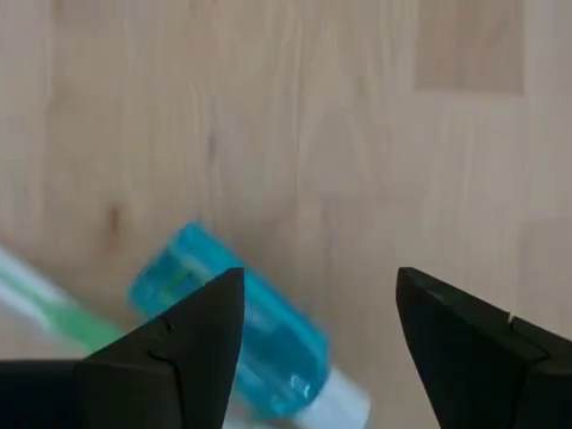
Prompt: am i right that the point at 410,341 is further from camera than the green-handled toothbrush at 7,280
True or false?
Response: false

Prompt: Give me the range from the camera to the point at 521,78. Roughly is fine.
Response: 0.16 m.

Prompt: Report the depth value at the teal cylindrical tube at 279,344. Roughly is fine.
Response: I'd say 0.13 m.

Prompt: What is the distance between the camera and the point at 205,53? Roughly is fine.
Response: Its depth is about 0.15 m.

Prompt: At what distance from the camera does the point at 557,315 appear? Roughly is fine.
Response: That's 0.16 m.

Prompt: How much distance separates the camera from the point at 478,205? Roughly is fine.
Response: Maybe 0.16 m.

